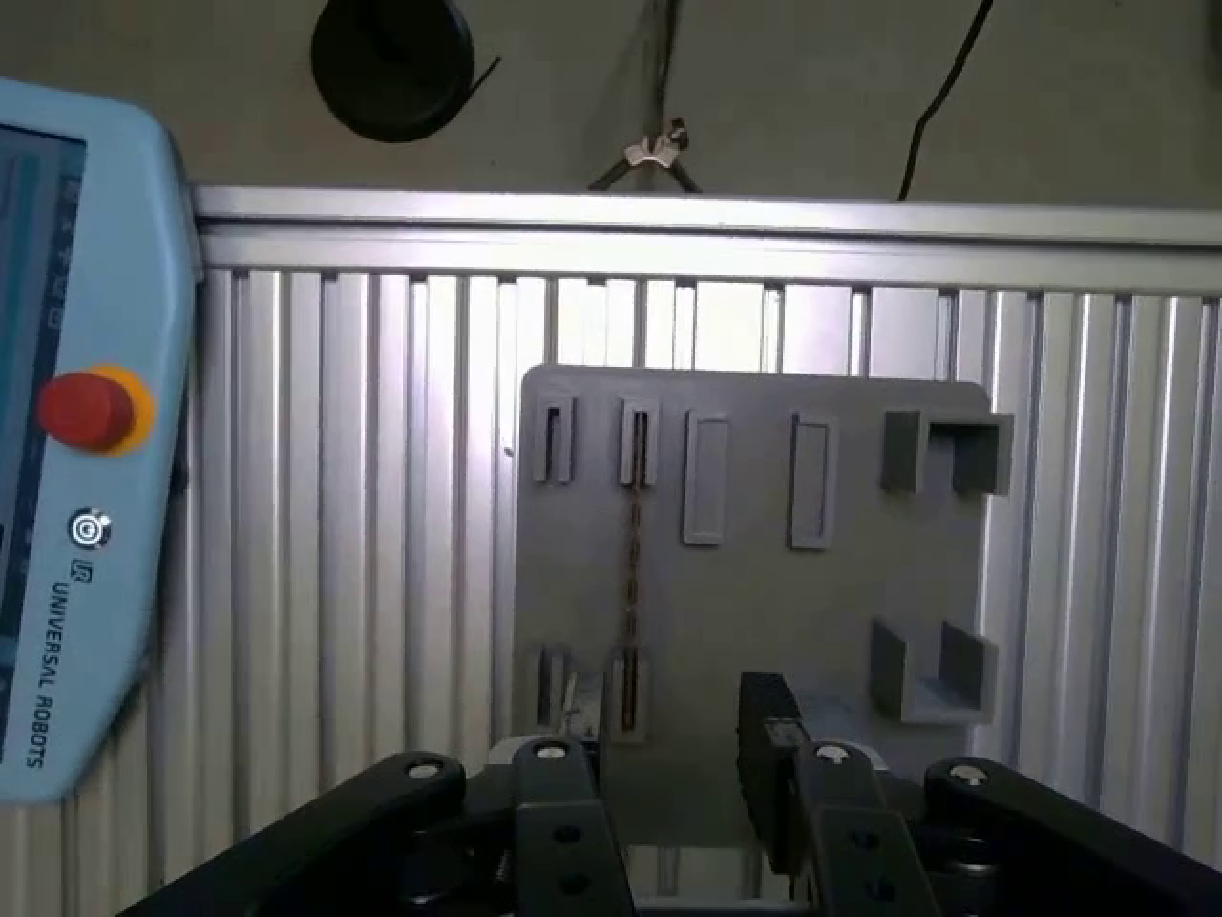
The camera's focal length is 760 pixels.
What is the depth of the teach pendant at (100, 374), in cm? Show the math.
Physical size ≈ 26.5 cm
Endpoints: (100, 98), (100, 746)
Size in pixels = 746 - 98 = 648 px
Depth = focal length × physical size / size in pixels = 760 × 26.5 / 648 = 31.1 cm
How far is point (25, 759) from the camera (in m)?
0.311
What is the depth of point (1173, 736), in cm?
34.7
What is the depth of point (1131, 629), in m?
0.345
